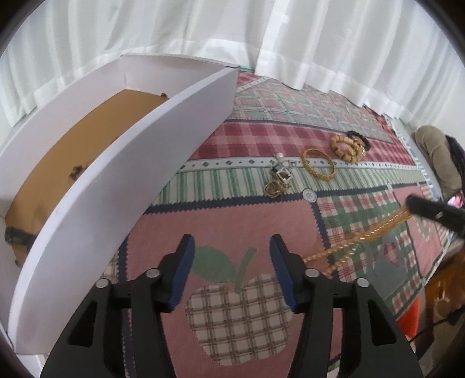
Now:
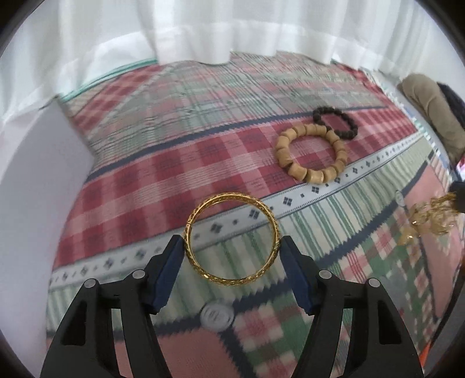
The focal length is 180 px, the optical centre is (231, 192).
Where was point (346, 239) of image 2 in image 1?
[360, 188]
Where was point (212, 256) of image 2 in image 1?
[306, 171]
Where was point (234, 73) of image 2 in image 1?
[305, 98]
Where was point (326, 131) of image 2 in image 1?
[353, 142]
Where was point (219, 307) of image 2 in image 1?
[311, 191]
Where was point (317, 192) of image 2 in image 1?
[347, 165]
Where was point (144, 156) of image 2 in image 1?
[267, 123]
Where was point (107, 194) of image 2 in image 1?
[246, 132]
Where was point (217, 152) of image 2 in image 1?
[304, 134]
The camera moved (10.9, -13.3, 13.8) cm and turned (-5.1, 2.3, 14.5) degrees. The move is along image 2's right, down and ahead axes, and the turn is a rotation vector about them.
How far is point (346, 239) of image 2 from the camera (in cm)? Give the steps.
In image 1: (360, 188)
Lens distortion: too large to triangulate
Depth by eye ≈ 13.6 cm
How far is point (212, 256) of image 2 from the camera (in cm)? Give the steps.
In image 1: (306, 171)
Lens distortion: too large to triangulate
Depth by eye ≈ 12.9 cm
